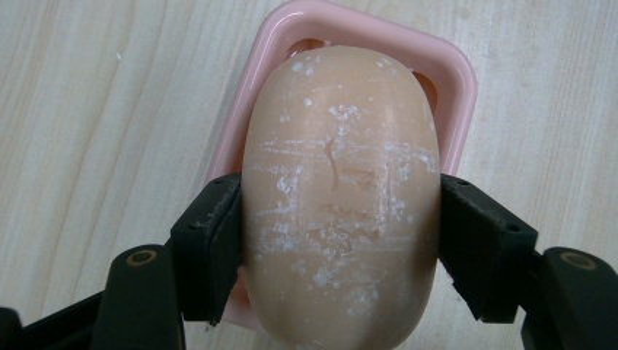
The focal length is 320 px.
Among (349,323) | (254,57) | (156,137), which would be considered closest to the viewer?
(349,323)

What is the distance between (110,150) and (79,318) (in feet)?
0.338

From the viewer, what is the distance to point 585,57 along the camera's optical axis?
150 mm

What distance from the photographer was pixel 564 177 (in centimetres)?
14.7

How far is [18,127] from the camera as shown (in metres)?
0.145

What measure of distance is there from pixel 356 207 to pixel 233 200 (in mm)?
31

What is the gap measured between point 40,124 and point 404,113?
0.533 ft

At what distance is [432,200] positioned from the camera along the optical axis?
8.0 cm

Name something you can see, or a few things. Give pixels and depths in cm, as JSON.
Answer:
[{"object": "peach oval soap bar", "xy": [343, 197], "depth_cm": 7.3}, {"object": "pink plastic soap dish", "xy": [458, 88], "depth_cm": 11.9}]

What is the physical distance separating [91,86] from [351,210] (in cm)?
14.2

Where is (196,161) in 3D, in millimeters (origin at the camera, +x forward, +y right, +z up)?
(145, -51, 6)

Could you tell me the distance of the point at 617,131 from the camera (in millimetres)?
149

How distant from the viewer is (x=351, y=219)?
7.3 cm

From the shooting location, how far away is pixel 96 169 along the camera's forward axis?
0.473 feet

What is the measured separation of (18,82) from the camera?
14.6cm

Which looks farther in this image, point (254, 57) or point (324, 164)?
point (254, 57)

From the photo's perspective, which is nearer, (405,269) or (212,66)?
(405,269)

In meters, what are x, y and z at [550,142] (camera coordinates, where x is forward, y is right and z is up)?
(0.148, 0.115, 0.015)
